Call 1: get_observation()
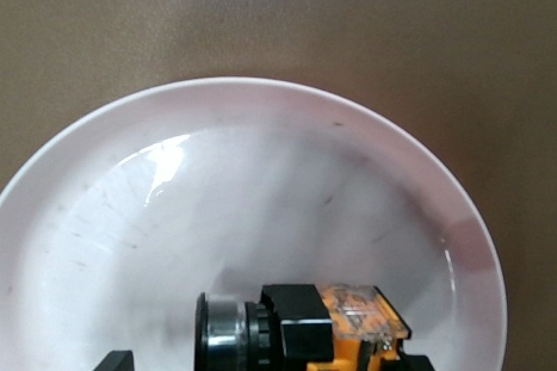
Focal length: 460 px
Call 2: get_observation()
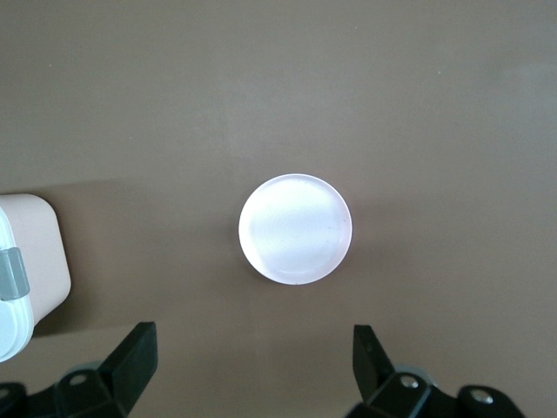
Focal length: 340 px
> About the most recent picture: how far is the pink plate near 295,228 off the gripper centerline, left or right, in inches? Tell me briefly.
Something like 1.6 in to the right.
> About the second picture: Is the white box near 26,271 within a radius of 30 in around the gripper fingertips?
Yes
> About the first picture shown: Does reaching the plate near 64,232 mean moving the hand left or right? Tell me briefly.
Left, judging by the image.
